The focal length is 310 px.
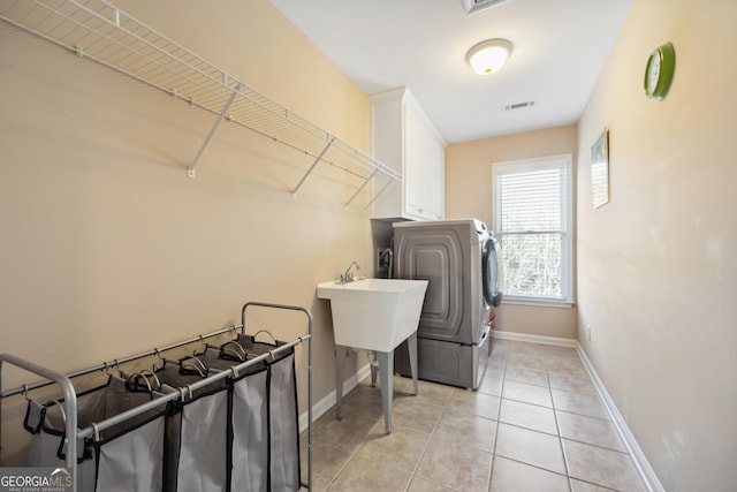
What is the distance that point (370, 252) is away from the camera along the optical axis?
2.80 m

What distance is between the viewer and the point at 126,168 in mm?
1100

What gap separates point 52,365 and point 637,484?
244cm

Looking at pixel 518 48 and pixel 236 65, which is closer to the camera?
pixel 236 65

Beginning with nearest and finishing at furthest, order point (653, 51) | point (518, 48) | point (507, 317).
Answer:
point (653, 51) → point (518, 48) → point (507, 317)

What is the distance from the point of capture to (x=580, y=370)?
2848mm

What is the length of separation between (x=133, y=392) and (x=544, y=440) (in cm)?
210

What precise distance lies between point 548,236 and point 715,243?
2801 mm

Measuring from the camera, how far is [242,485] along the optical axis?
3.50 feet

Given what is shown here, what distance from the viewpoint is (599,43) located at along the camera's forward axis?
2100mm

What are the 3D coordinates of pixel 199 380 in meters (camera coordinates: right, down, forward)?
(-0.54, 0.43, 0.98)

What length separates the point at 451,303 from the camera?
8.36 feet

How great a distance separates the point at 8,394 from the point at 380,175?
2401mm

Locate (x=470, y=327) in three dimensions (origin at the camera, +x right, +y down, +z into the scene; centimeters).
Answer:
(81, 65, 247)

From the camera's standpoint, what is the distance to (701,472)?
41.9 inches

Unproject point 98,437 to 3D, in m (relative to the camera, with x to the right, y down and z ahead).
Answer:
(-0.63, 0.44, 0.72)

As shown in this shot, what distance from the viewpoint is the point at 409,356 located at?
2.61 meters

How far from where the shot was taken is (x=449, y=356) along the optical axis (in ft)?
8.38

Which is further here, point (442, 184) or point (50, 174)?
point (442, 184)

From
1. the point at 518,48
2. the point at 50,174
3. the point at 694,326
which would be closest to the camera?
the point at 50,174

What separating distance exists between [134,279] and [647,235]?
89.7 inches

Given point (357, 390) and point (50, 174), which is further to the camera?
point (357, 390)

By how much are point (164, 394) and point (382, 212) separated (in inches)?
84.4
